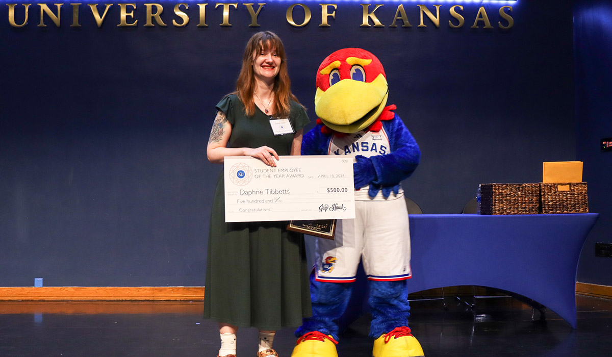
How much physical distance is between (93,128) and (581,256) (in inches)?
179

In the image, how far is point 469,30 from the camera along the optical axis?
4465mm

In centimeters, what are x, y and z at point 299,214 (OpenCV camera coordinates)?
(-3, 15, 204)

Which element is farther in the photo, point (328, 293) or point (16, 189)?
point (16, 189)

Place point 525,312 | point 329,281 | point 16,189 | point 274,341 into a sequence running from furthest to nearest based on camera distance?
point 16,189
point 525,312
point 274,341
point 329,281

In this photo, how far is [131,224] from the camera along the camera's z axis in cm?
429

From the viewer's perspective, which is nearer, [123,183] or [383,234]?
[383,234]

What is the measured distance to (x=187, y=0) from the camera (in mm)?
4375

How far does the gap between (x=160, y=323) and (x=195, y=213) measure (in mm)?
1224

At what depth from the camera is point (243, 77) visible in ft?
6.96

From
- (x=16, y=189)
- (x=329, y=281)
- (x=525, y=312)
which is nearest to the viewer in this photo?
(x=329, y=281)

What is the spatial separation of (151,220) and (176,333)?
155 centimetres

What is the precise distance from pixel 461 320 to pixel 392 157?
168 cm

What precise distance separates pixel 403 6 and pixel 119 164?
9.70ft

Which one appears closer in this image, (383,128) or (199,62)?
(383,128)

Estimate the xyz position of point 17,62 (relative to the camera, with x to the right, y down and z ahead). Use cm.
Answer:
(-258, -104, 431)

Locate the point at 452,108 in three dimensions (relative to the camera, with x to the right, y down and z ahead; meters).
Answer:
(1.35, -0.65, 4.44)

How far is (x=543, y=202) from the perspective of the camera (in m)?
3.11

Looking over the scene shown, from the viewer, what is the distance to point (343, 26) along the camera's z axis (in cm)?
443

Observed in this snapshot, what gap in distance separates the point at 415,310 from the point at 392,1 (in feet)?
9.01

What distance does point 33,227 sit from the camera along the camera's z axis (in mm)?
4258

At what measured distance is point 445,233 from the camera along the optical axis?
9.80ft

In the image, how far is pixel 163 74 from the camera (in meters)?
4.36
